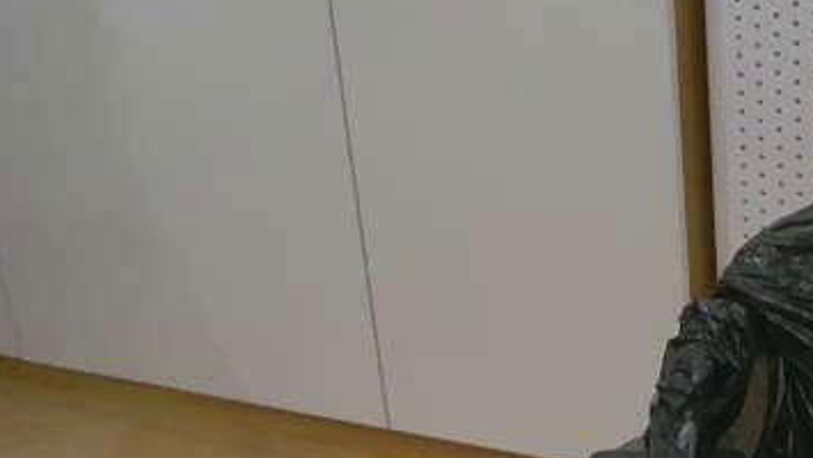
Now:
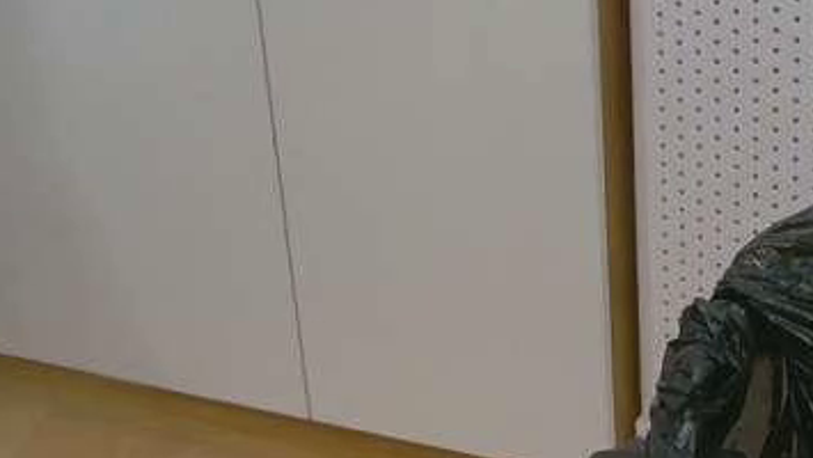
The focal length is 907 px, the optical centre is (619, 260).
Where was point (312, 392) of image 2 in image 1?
[390, 400]
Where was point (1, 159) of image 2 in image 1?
[79, 180]
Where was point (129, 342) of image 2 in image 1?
[206, 356]
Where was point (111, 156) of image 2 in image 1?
[187, 175]
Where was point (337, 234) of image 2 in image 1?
[413, 244]
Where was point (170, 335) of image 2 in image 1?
[247, 348]
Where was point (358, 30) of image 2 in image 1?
[432, 43]
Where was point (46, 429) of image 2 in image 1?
[128, 443]
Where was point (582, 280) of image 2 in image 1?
[662, 283]
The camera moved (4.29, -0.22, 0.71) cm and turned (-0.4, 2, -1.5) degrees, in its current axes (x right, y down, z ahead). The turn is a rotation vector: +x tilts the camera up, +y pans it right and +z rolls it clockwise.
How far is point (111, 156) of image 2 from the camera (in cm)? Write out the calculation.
In image 1: (187, 175)
Lens distortion: small
With the camera's turn undone = (187, 175) rotated by (0.4, -2, 1.5) degrees = (150, 155)
Parallax in x = 150 - 111 = 39 px
Pixels from centre = 150 - 619 = -469 px
Depth = (focal length * move right - pixels from centre * move ahead) / parallax = (907 * 4.29 - (-469) * 0.71) / 39 = (3891.03 - (-332.99)) / 39 = 4224.02 / 39 = 108.3 cm
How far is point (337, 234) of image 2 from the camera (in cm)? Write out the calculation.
In image 1: (413, 244)
Lens distortion: small
With the camera's turn undone = (413, 244) rotated by (0.4, -2, 1.5) degrees = (380, 232)
Parallax in x = 380 - 337 = 43 px
Pixels from centre = 380 - 619 = -239 px
Depth = (focal length * move right - pixels from centre * move ahead) / parallax = (907 * 4.29 - (-239) * 0.71) / 43 = (3891.03 - (-169.69)) / 43 = 4060.72 / 43 = 94.4 cm
